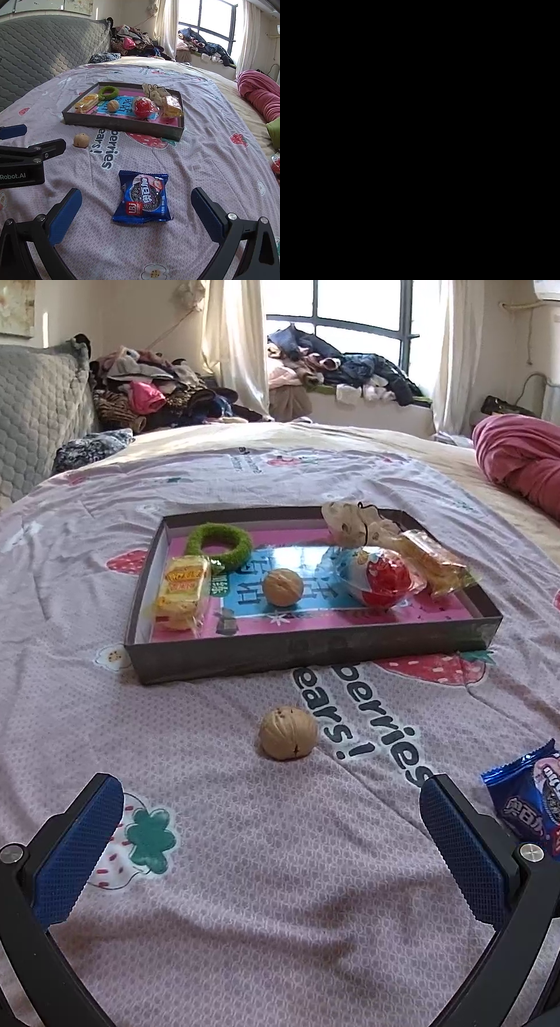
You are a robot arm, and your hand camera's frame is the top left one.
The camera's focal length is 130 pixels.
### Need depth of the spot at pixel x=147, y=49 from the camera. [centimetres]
158.2 cm

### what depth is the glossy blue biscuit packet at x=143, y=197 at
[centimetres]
15.0 cm

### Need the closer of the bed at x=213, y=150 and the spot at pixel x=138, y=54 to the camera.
The bed at x=213, y=150

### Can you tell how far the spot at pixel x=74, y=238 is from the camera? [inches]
4.4 in

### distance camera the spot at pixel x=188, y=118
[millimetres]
358 mm

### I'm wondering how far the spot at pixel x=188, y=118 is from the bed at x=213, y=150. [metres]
0.134 m

